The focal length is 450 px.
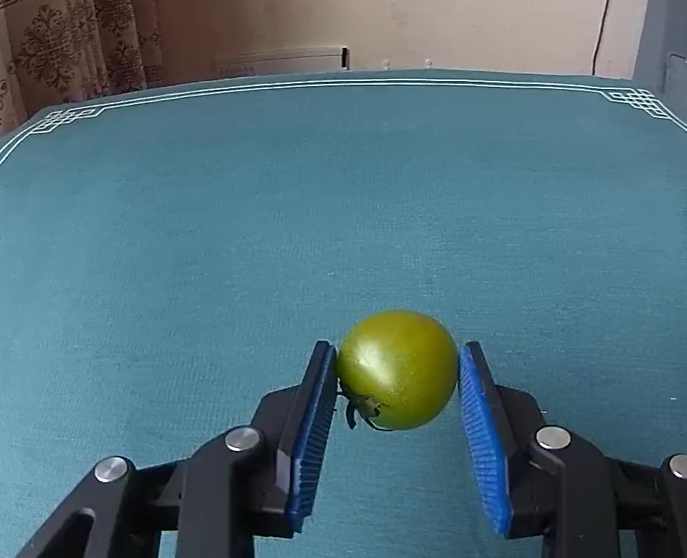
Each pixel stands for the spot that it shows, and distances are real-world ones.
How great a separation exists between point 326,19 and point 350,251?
1236 mm

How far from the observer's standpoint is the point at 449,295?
228mm

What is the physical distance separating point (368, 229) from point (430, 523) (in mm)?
169

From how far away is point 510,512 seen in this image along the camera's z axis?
6.6cm

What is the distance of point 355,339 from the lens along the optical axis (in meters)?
0.12

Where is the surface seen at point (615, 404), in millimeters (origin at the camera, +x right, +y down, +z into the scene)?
(126, 62, 176)

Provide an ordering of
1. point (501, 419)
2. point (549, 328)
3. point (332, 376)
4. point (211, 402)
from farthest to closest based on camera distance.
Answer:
1. point (549, 328)
2. point (211, 402)
3. point (332, 376)
4. point (501, 419)

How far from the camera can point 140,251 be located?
0.821ft

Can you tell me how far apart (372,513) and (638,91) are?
552mm

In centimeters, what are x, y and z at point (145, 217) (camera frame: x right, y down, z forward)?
(-13.1, -3.8, 27.2)

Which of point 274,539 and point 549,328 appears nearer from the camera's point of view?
point 274,539

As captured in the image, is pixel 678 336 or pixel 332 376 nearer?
pixel 332 376

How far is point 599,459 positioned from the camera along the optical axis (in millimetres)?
68

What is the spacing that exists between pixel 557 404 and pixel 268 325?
0.466ft

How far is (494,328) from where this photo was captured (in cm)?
21.2

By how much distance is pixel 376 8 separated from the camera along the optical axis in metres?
1.19

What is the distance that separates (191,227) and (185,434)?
134mm

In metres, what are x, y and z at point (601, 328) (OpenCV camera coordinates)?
(0.135, 0.028, 0.207)

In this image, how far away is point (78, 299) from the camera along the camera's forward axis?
223 millimetres

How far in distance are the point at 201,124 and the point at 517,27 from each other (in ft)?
4.36

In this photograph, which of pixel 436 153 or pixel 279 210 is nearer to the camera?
pixel 279 210

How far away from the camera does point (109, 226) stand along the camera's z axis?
265 mm

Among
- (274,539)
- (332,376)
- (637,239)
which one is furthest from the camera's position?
(637,239)
